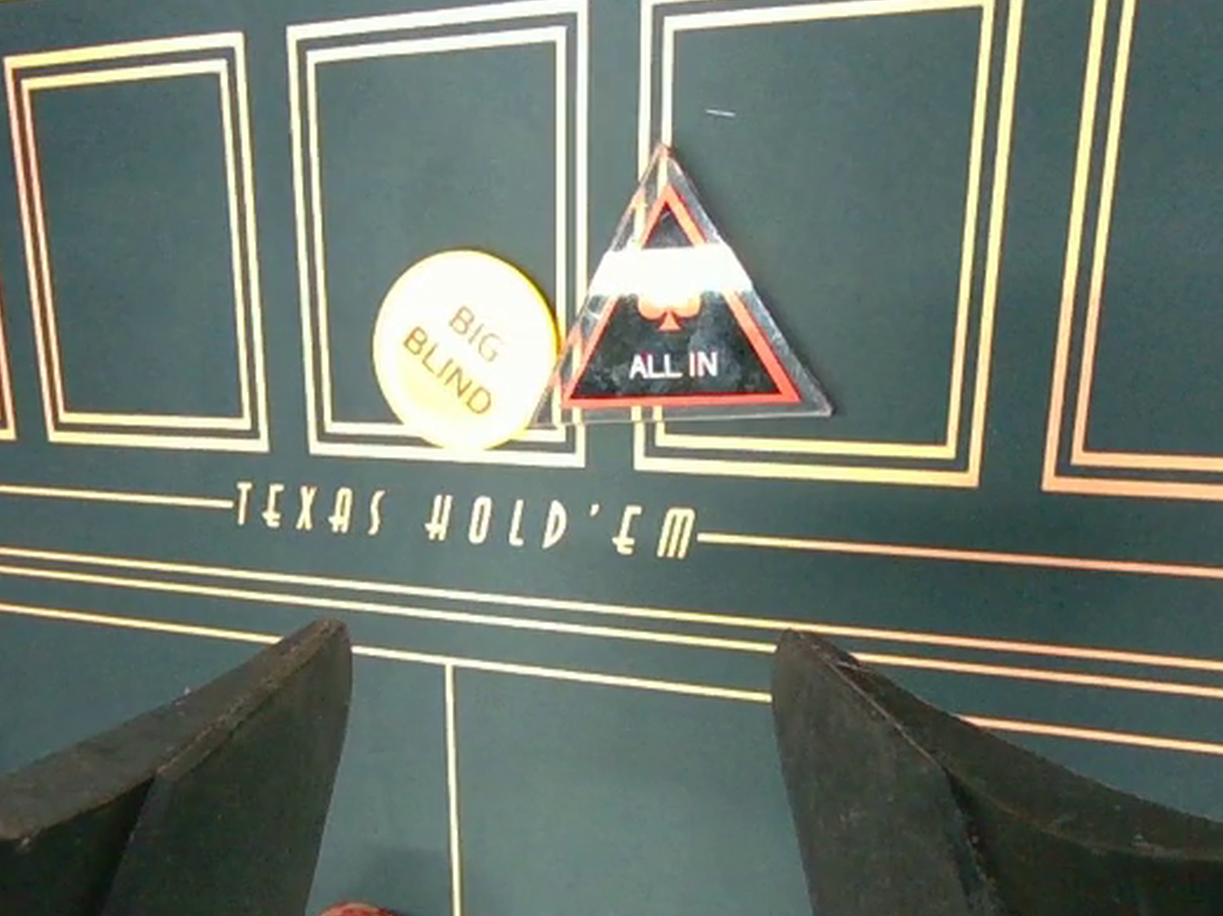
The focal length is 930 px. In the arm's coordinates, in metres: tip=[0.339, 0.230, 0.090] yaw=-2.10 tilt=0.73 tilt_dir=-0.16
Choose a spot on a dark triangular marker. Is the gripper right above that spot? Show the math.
Dark triangular marker: pixel (674, 334)
Going straight down, the gripper lands at: (670, 543)
Offset right in the picture ≈ 0.001 m
Offset up in the picture ≈ 0.050 m
Picture right, in the arm's axes = (cos(yaw), sin(yaw)) = (cos(-2.10), sin(-2.10)) = (-0.505, -0.863)
Picture up, in the arm's axes = (-sin(yaw), cos(yaw)) = (0.863, -0.505)
Move = offset right * picture right + offset up * picture up = 0.001 * (-0.505, -0.863) + 0.050 * (0.863, -0.505) = (0.043, -0.026) m
Target = tip + move = (0.339, 0.230) + (0.043, -0.026) = (0.382, 0.204) m
Length of the move = sqrt(0.043^2 + (-0.026)^2) = 0.050 m
Lined up (within 0.02 m)? 0.050 >= 0.02, so no
